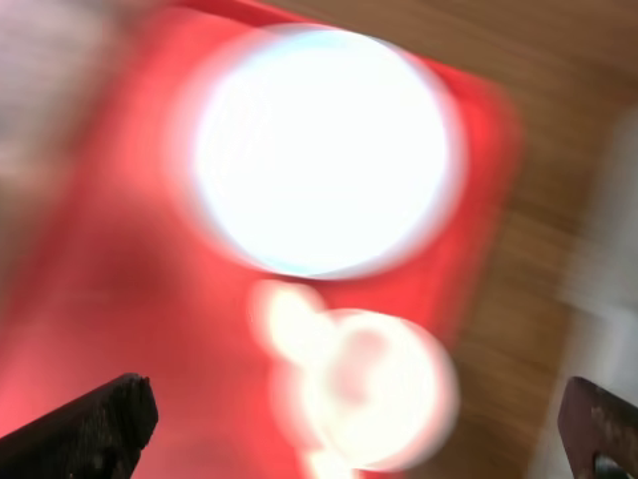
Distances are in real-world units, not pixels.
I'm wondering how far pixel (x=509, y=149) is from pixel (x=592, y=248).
about 93 mm
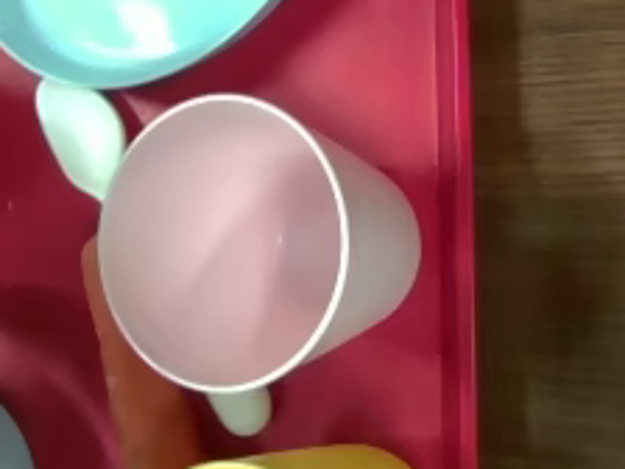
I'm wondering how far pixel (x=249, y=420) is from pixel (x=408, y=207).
about 93 mm
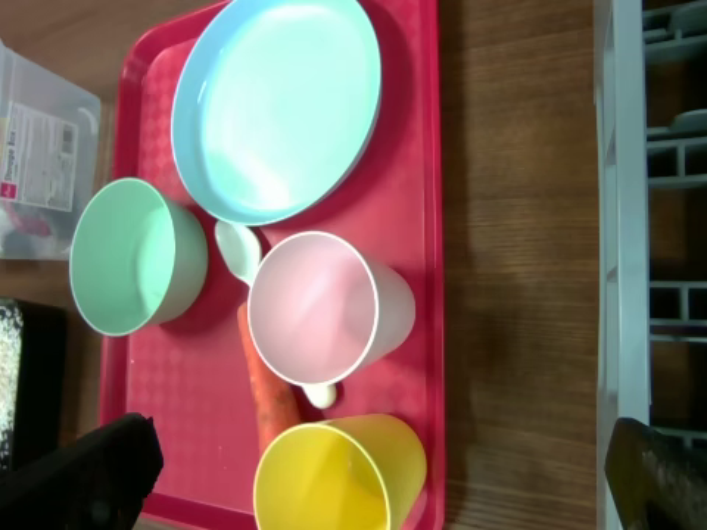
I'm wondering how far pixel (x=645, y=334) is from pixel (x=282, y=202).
about 259 mm
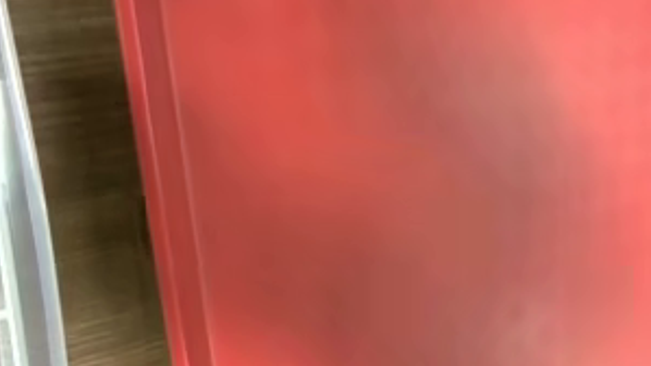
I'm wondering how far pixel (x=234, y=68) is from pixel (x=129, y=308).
about 85 mm
